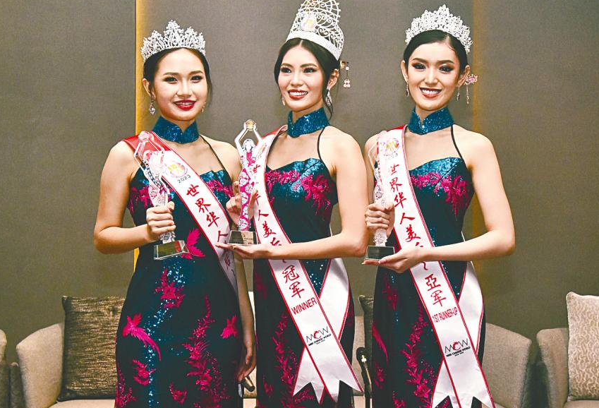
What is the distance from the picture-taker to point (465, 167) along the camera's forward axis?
2205 millimetres

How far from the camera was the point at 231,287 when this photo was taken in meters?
2.29

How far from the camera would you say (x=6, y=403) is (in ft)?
10.8

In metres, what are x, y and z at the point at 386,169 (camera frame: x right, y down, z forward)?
(0.24, -0.10, 2.22)

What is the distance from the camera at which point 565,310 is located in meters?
3.90

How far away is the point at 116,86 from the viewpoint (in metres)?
3.79

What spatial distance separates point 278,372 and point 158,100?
866mm

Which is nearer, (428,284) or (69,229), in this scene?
(428,284)

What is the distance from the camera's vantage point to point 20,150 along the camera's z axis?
3.81 metres

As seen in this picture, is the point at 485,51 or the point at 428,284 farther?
the point at 485,51

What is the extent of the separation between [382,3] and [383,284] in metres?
1.97

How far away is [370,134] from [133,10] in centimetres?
128

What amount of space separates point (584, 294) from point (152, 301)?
2476 millimetres

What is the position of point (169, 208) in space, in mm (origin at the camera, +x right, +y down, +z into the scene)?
(-352, 12, 2148)

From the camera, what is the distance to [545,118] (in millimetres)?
3835

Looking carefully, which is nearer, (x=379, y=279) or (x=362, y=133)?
(x=379, y=279)

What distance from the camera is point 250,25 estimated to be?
3.81 meters

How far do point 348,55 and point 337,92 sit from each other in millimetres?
183

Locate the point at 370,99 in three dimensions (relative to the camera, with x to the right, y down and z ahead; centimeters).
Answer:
(34, -51, 382)

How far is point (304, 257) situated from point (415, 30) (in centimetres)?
75

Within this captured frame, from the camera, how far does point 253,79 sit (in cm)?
381
